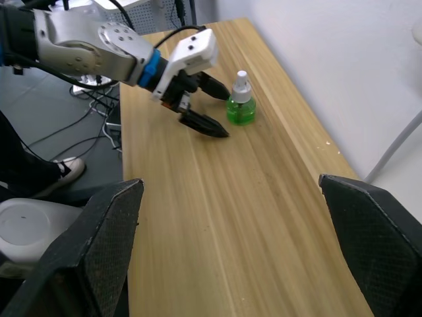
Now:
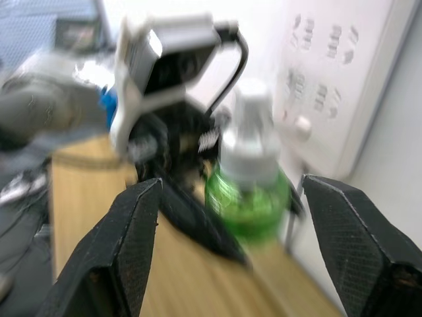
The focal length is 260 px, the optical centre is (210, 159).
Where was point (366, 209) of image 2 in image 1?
on the gripper
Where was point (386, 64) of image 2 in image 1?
out of view
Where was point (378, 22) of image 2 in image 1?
out of view
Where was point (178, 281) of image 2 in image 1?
[237, 194]
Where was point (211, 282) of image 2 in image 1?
[272, 202]
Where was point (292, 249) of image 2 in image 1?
hidden
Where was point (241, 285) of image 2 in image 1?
[303, 213]
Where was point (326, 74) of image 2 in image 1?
out of view
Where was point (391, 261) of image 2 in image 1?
on the gripper
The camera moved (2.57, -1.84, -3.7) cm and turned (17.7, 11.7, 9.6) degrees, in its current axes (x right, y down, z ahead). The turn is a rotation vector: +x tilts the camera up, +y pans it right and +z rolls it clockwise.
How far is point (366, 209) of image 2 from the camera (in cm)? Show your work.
Match in image 1: it moves with the camera, so can't triangulate
Estimated depth ~ 7.1 cm
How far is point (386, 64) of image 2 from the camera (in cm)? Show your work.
Match in image 1: out of view, so can't triangulate
Estimated depth ~ 16.5 cm
